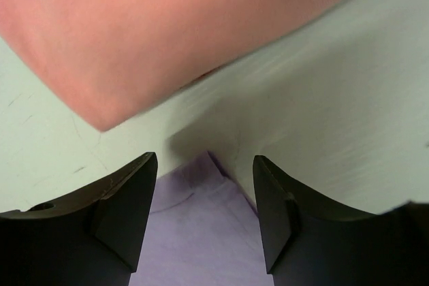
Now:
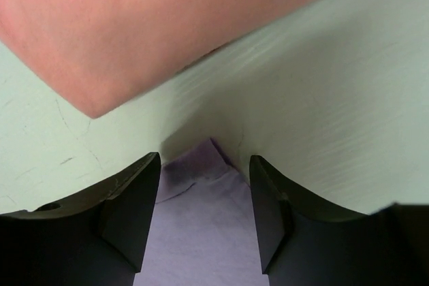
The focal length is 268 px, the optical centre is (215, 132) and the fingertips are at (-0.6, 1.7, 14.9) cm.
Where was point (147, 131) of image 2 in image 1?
[150, 144]
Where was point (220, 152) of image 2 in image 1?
[216, 164]
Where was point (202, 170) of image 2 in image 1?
[200, 181]
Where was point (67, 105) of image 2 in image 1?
[81, 120]
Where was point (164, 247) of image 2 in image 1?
[166, 254]
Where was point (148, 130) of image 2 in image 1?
[152, 143]
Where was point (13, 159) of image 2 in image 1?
[32, 167]
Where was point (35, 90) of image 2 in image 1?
[54, 107]
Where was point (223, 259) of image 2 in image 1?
[223, 268]
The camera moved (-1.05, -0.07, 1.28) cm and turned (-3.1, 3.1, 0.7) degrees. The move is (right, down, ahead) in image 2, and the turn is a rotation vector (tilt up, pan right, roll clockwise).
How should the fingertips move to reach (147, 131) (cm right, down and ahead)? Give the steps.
Match in image 1: (150, 144)
Lens distortion: small
With the camera's turn undone = (150, 144) rotated by (3.1, -3.1, -0.7) degrees = (135, 130)
Disparity in x = 135 − 147 = -12 px
Pixels from centre = 135 − 215 = -80 px
Depth = (focal length × move right − pixels from centre × move ahead) / disparity = (268 × (-1.05) − (-80) × 1.28) / (-12) = (-281.4 − (-102.4)) / (-12) = -179 / (-12) = 14.9 cm
Right of the camera = (x − centre x) × depth / focal length = (147 − 215) × 14.9 / 268 = -3.8 cm
Down from the camera = (y − centre y) × depth / focal length = (131 − 132) × 14.9 / 268 = -0.1 cm
From the fingertips = (right, down, depth) − fingertips = (-3.8, -0.1, 14.9) − (-0.6, 1.7, 14.9) = (-3.2, -1.8, 0.0) cm
Would the fingertips close on that exact spot? maybe
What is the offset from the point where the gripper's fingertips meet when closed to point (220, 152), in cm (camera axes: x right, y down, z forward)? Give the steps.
Match in image 1: (216, 164)
Lens distortion: small
With the camera's turn undone = (216, 164) rotated by (3.1, -3.1, -0.7) degrees = (202, 149)
Disparity in x = 202 − 220 = -18 px
Pixels from centre = 202 − 215 = -13 px
Depth = (focal length × move right − pixels from centre × move ahead) / disparity = (268 × (-1.05) − (-13) × 1.28) / (-18) = (-281.4 − (-16.64)) / (-18) = -264.76 / (-18) = 14.7 cm
Right of the camera = (x − centre x) × depth / focal length = (220 − 215) × 14.7 / 268 = 0.3 cm
Down from the camera = (y − centre y) × depth / focal length = (152 − 132) × 14.7 / 268 = 1.1 cm
From the fingertips = (right, down, depth) − fingertips = (0.3, 1.1, 14.7) − (-0.6, 1.7, 14.9) = (0.9, -0.6, -0.2) cm
Would the fingertips close on that exact spot? yes
